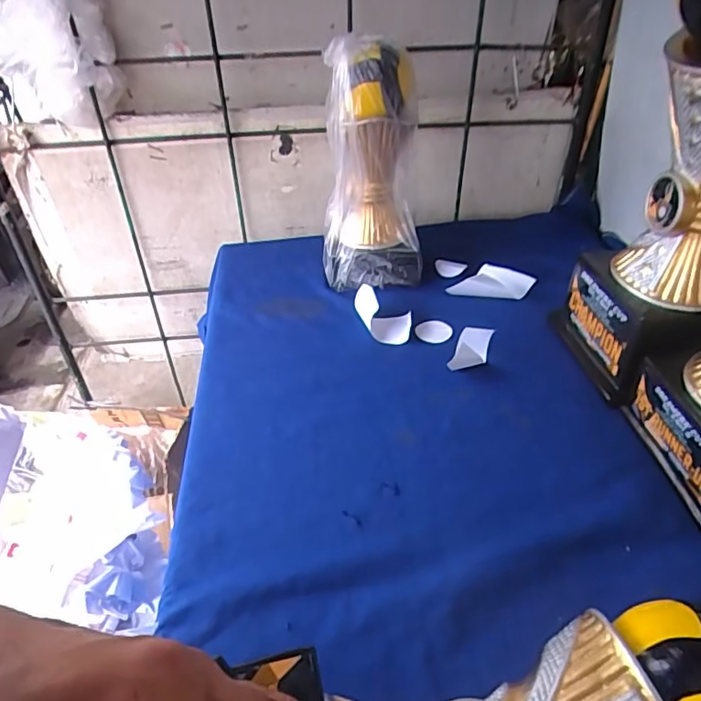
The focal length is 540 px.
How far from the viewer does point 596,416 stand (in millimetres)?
650

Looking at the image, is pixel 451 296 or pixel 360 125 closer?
pixel 360 125

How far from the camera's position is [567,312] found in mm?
740

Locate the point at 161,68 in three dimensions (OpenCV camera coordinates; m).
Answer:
(-0.329, -0.491, 0.938)

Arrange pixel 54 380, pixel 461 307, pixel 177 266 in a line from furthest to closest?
pixel 54 380
pixel 177 266
pixel 461 307

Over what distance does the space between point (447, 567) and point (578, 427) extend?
0.849ft

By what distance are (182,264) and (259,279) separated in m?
0.294

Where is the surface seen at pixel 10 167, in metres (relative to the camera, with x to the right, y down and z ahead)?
(-0.640, -0.346, 1.016)

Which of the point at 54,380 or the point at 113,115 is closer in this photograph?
the point at 113,115

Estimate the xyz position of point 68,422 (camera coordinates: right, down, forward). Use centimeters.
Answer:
(-65.3, 16.6, 124.7)

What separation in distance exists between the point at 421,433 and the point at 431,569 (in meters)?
0.167

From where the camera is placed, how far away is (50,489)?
1156 mm

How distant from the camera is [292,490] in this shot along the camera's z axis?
1.886 feet

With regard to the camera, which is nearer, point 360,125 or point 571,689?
point 571,689

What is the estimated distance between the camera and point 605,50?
0.881 meters

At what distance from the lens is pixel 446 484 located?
56.8cm

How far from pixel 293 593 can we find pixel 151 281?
2.784ft

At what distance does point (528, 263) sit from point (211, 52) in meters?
0.640

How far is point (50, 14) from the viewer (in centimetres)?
84.4

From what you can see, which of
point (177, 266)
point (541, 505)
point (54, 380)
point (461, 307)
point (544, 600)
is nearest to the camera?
point (544, 600)

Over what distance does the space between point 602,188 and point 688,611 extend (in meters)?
0.799

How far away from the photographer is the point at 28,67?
87.1cm

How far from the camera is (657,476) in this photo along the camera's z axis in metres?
0.571
